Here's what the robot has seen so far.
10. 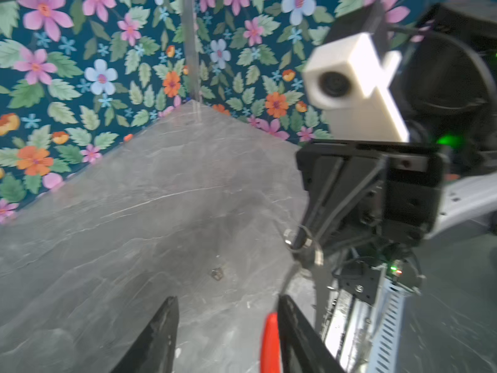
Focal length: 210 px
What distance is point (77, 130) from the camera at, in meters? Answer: 0.554m
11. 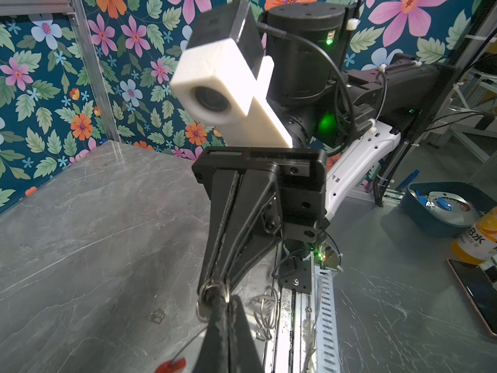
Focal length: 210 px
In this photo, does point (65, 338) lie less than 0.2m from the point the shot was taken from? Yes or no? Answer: No
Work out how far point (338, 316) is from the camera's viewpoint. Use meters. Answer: 0.435m
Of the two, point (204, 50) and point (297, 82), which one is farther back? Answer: Point (297, 82)
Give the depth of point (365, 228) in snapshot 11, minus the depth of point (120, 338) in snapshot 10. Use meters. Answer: 0.263m
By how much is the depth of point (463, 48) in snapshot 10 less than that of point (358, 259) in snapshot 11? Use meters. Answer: 0.384m
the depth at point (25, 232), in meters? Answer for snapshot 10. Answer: 0.447m
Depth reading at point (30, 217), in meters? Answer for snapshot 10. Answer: 0.473m
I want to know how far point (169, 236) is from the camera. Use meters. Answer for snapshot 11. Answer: 0.513m
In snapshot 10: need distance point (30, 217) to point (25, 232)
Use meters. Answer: 0.043m
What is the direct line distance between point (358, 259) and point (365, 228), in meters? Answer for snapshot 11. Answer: 0.108m
